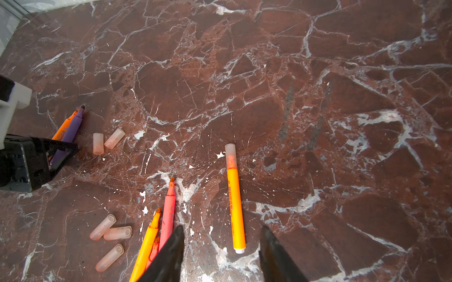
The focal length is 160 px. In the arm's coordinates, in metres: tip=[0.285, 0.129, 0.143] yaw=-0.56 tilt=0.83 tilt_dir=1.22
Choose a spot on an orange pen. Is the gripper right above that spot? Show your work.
Orange pen: pixel (239, 243)
Spot straight below the gripper: (239, 215)
Gap right in the picture ~ -0.002 m
Gap up in the picture ~ -0.029 m
Picture right, in the arm's axes = (cos(yaw), sin(yaw)) = (cos(-0.56), sin(-0.56)) = (0.847, -0.531)
Picture up, in the arm's axes = (-sin(yaw), cos(yaw)) = (0.531, 0.847)
Move = gap right * picture right + gap up * picture up = -0.002 * (0.847, -0.531) + (-0.029) * (0.531, 0.847) = (-0.017, -0.024) m
Goal = tip + move = (0.285, 0.129) + (-0.017, -0.024) = (0.268, 0.105) m
Distance to move = sqrt((-0.017)**2 + (-0.024)**2) = 0.029 m
Lined up (within 0.02 m)? 0.029 >= 0.02, so no
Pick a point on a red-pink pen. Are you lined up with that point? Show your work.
Red-pink pen: pixel (170, 199)
Spot straight below the gripper: (239, 215)
Gap right in the picture ~ -0.100 m
Gap up in the picture ~ 0.021 m
Picture right, in the arm's axes = (cos(yaw), sin(yaw)) = (cos(-0.56), sin(-0.56)) = (0.847, -0.531)
Picture up, in the arm's axes = (-sin(yaw), cos(yaw)) = (0.531, 0.847)
Move = gap right * picture right + gap up * picture up = -0.100 * (0.847, -0.531) + 0.021 * (0.531, 0.847) = (-0.074, 0.071) m
Goal = tip + move = (0.285, 0.129) + (-0.074, 0.071) = (0.211, 0.200) m
Distance to move = sqrt((-0.074)**2 + 0.071**2) = 0.103 m
Lined up (within 0.02 m)? 0.103 >= 0.02, so no
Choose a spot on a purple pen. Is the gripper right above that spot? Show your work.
Purple pen: pixel (69, 135)
Spot straight below the gripper: (239, 215)
Gap right in the picture ~ -0.329 m
Gap up in the picture ~ 0.135 m
Picture right, in the arm's axes = (cos(yaw), sin(yaw)) = (cos(-0.56), sin(-0.56)) = (0.847, -0.531)
Picture up, in the arm's axes = (-sin(yaw), cos(yaw)) = (0.531, 0.847)
Move = gap right * picture right + gap up * picture up = -0.329 * (0.847, -0.531) + 0.135 * (0.531, 0.847) = (-0.207, 0.289) m
Goal = tip + move = (0.285, 0.129) + (-0.207, 0.289) = (0.078, 0.418) m
Distance to move = sqrt((-0.207)**2 + 0.289**2) = 0.355 m
Lined up (within 0.02 m)? 0.355 >= 0.02, so no
